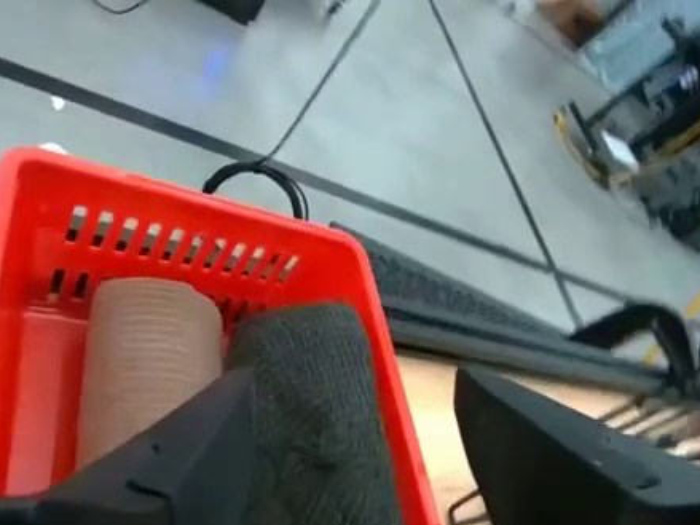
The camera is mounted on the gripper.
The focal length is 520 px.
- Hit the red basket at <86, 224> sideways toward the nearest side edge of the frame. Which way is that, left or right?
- Left.
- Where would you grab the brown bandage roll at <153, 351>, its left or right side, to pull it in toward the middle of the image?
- Right.
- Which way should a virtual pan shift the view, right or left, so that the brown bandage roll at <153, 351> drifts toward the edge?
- Right.
